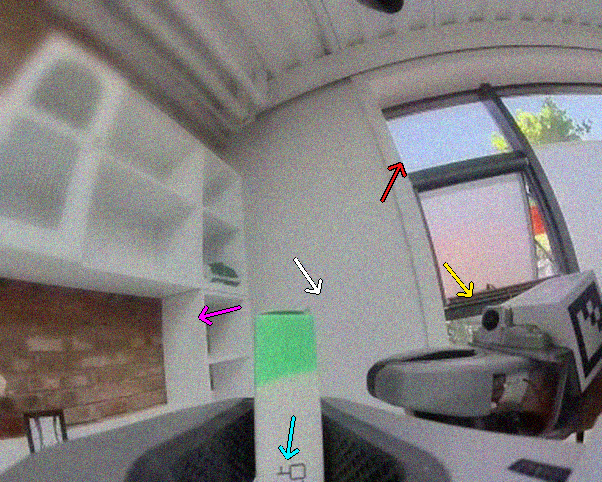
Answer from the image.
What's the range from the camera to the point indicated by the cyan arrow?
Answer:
The depth is 67 mm.
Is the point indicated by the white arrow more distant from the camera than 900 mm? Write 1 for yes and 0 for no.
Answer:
1
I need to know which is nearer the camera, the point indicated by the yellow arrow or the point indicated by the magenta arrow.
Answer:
The point indicated by the magenta arrow sits closer.
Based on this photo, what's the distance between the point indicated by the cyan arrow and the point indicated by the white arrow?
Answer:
Somewhere around 1179 mm.
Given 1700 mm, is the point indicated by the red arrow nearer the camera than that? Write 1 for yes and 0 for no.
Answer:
1
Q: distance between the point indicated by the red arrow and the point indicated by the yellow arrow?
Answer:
approx 860 mm
